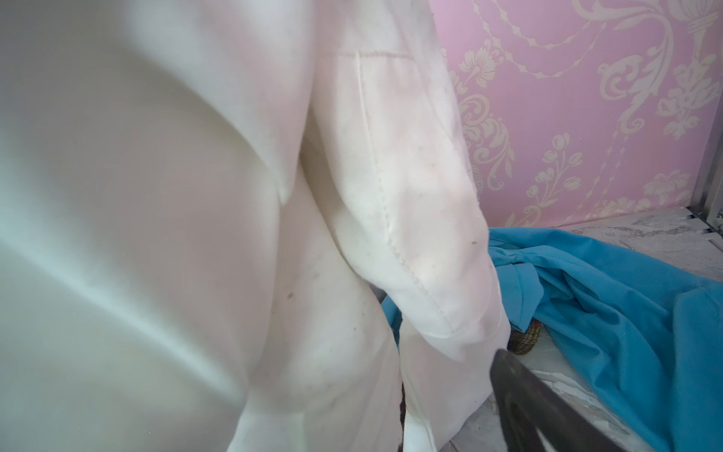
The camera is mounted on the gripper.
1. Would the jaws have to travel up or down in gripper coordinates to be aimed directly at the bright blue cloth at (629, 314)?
To aim directly at the bright blue cloth at (629, 314), the end effector must shift, in its own frame, down.
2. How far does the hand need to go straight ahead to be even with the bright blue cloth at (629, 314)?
Ignoring sideways offset, the bright blue cloth at (629, 314) is ahead of the fingertips along the gripper's axis by 5.3 inches.
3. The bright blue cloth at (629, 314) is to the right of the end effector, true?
yep
